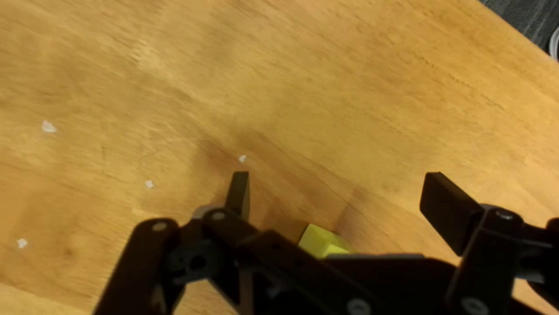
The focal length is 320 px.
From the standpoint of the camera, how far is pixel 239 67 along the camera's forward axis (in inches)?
7.74

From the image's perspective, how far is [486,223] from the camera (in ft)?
0.36

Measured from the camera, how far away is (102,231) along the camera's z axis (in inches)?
7.86

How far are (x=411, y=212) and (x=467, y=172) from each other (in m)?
0.05

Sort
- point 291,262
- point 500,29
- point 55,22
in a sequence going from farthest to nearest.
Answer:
point 500,29
point 55,22
point 291,262

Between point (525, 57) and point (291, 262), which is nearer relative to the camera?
point (291, 262)

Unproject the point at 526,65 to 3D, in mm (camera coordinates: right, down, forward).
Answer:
(173, -66, 226)

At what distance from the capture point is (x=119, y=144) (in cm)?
19.3

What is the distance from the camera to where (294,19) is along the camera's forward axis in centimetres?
19.7

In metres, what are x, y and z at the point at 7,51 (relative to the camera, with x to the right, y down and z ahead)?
(-0.150, -0.059, 0.176)

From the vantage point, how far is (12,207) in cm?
18.9

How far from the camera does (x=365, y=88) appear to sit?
0.692 ft

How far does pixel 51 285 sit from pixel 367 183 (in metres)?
0.21

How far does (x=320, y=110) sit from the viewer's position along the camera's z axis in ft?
0.69

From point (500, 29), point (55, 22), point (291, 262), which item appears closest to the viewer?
point (291, 262)

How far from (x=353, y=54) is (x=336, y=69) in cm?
1.4

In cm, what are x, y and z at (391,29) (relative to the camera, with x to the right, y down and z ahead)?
(7.1, -8.4, 20.7)

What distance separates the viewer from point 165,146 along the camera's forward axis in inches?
7.77

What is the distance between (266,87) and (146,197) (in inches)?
4.02

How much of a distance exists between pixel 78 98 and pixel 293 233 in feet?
0.51

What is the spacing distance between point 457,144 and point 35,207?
0.28 meters

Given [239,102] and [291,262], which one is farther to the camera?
[239,102]
